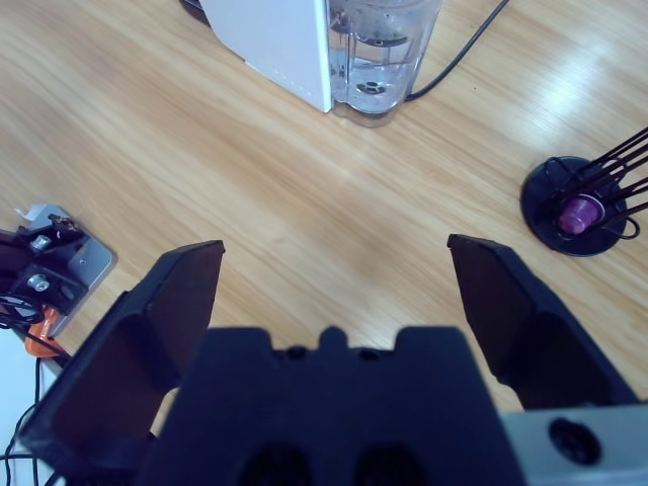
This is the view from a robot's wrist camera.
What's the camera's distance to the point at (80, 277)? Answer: 0.317 m
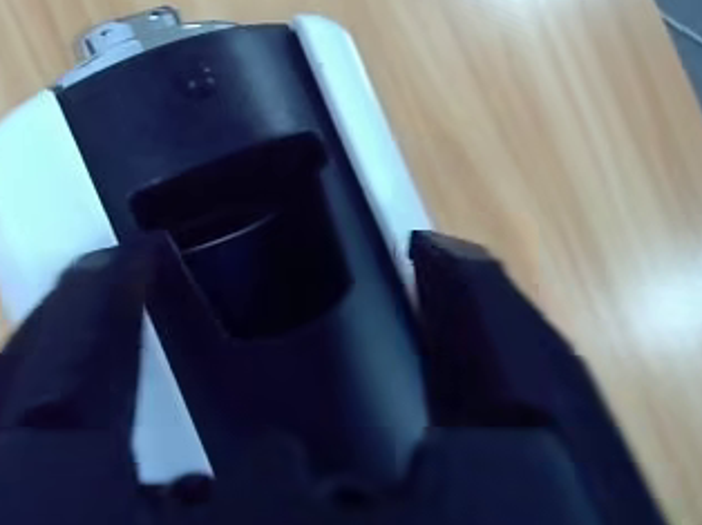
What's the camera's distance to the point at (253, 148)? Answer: 0.127 m
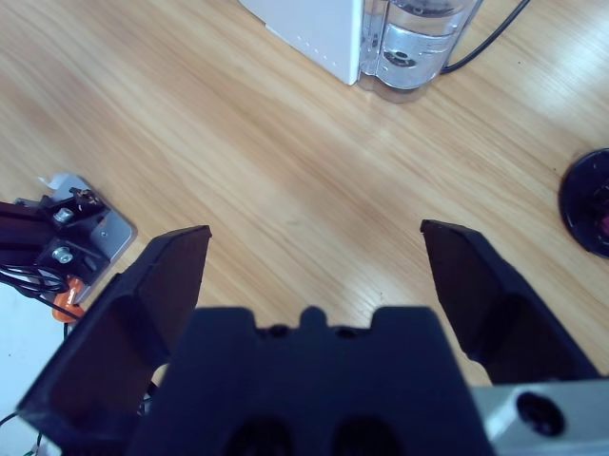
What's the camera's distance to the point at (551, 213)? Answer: 0.276 m
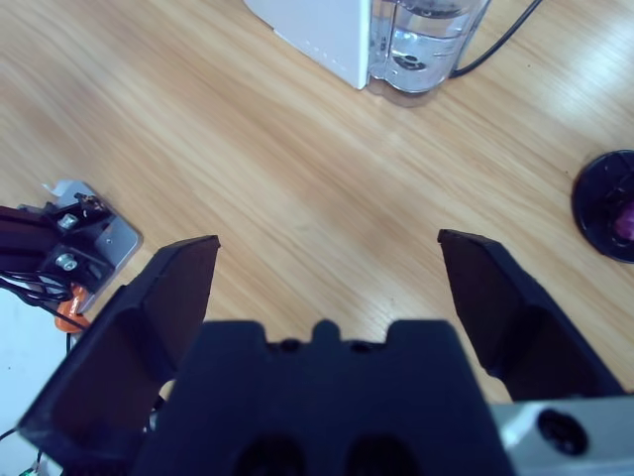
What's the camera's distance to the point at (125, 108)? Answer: 0.340 m
